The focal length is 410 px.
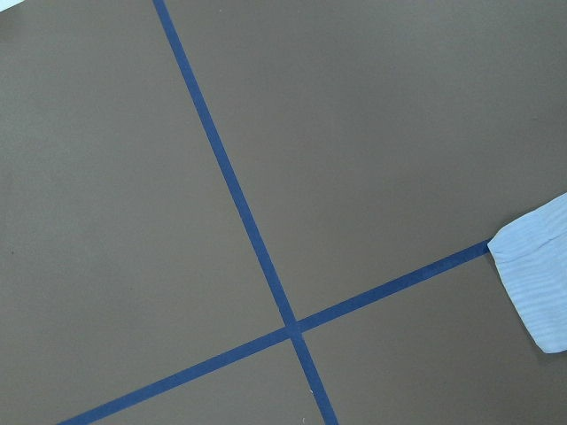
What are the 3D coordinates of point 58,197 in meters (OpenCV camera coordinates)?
(-0.205, -0.015, 0.373)

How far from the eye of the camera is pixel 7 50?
40.0cm

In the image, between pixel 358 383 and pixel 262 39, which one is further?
pixel 262 39

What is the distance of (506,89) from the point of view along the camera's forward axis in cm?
35.0

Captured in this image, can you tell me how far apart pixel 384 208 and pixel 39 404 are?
0.336 m

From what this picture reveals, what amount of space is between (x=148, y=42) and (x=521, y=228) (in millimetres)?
366

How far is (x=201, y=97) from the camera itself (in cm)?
37.5

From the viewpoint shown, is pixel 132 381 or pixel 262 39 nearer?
pixel 132 381

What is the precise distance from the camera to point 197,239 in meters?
0.356

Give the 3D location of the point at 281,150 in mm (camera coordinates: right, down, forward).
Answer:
(-2, -57, 361)

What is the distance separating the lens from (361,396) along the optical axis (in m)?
0.326

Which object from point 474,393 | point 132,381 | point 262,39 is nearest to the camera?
point 474,393

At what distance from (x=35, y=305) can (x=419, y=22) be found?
1.381 ft

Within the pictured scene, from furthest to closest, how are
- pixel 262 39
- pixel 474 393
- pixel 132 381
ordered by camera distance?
1. pixel 262 39
2. pixel 132 381
3. pixel 474 393

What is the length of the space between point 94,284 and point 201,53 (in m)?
0.229

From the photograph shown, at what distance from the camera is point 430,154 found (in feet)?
1.143

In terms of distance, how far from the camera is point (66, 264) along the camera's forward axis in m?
0.364

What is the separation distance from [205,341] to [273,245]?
0.098 m

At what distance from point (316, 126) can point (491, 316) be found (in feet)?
0.693

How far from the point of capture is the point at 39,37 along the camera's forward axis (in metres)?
0.399

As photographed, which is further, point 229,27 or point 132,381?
point 229,27

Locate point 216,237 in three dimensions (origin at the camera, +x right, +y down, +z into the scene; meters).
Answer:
(-0.058, 0.020, 0.355)

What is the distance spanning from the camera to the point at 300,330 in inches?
13.29
